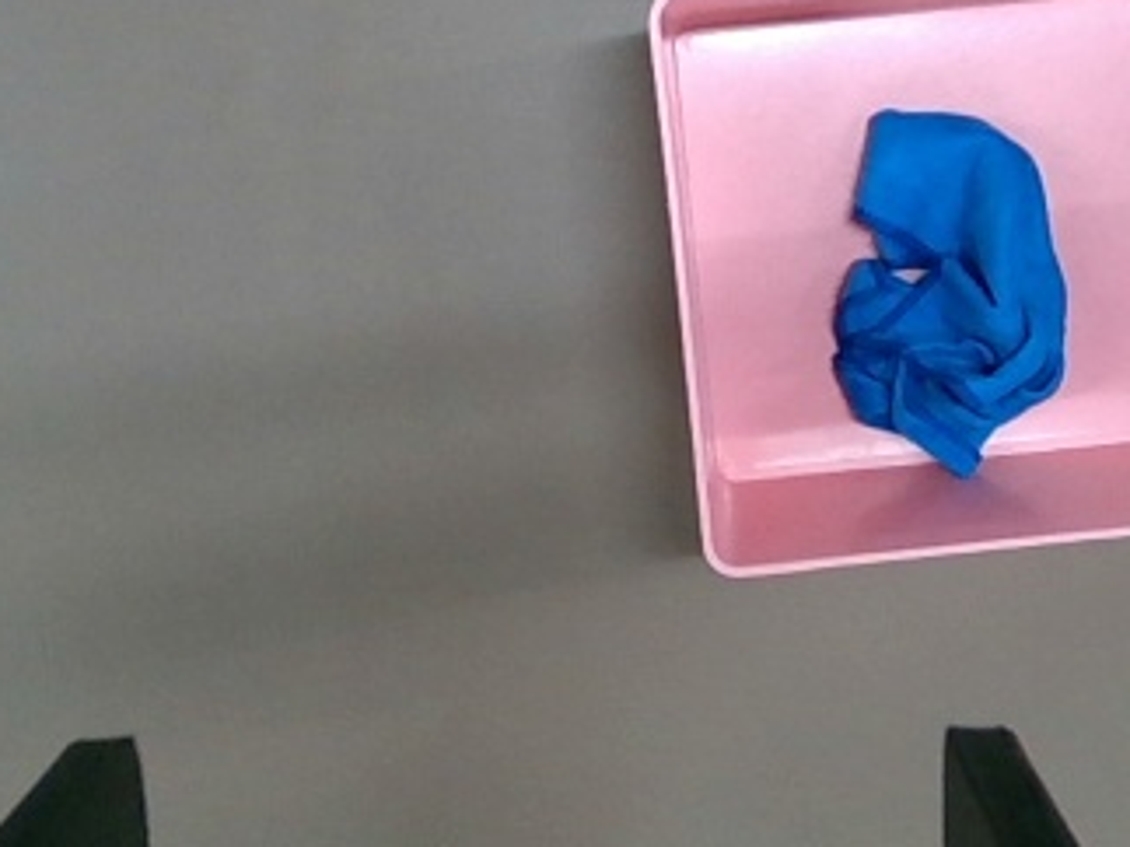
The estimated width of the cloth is 0.099 metres.
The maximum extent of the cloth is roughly 0.153 metres.
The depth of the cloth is 0.624 metres.
